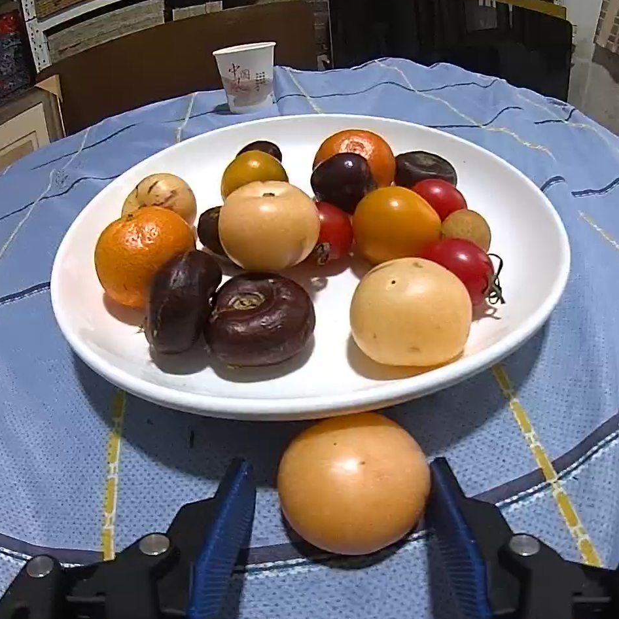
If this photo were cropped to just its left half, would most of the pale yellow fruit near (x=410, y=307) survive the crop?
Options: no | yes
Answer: no
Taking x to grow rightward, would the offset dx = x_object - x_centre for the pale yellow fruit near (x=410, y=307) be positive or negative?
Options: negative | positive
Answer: positive
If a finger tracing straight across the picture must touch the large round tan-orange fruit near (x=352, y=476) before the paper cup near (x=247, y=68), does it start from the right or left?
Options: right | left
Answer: right
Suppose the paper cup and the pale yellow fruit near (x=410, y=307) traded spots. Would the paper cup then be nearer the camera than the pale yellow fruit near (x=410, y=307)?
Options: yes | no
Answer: yes
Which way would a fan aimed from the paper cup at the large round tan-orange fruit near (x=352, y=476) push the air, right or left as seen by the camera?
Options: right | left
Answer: right
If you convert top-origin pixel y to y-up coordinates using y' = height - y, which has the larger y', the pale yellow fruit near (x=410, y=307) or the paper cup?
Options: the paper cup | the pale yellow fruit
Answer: the paper cup
